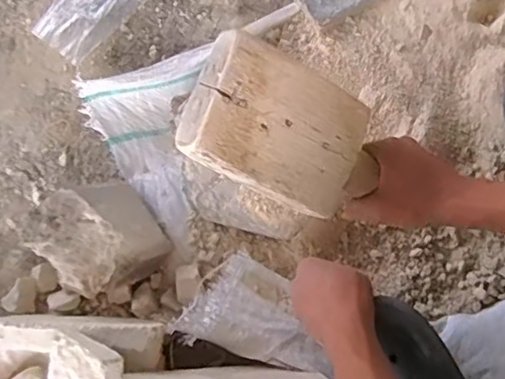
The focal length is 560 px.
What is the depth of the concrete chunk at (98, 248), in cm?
60.5
